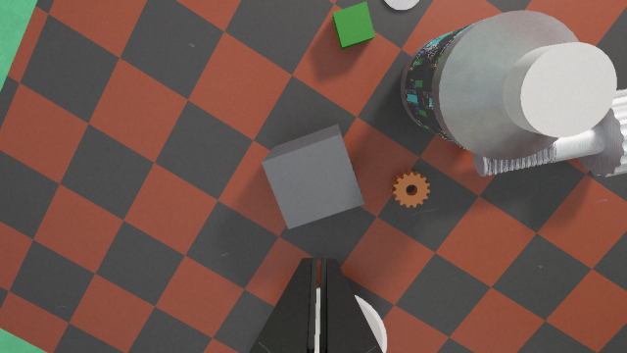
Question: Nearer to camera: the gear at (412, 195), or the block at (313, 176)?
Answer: block

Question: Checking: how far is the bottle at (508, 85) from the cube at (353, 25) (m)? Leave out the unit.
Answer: 0.112

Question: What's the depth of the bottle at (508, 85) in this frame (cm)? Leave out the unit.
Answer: 13.3

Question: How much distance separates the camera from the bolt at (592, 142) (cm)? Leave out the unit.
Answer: 21.8

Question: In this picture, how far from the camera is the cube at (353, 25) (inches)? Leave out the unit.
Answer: 8.7

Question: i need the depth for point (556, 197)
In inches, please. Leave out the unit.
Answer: 10.3

